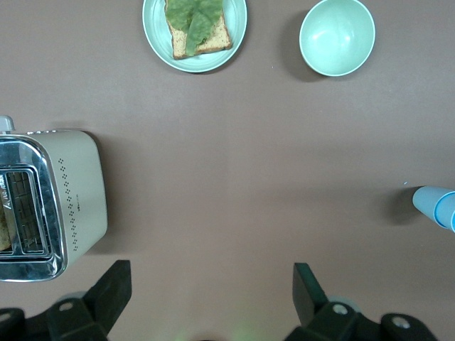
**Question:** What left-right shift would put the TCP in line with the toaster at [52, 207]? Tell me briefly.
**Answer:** Roughly 0.27 m to the left.

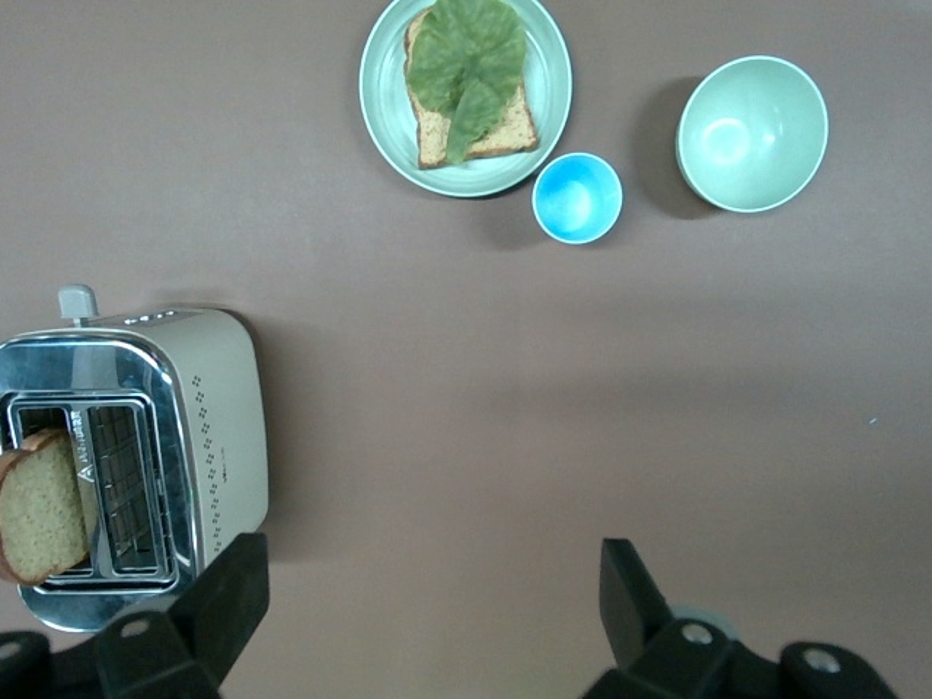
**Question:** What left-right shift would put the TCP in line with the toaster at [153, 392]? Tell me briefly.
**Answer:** Roughly 0.23 m to the left.

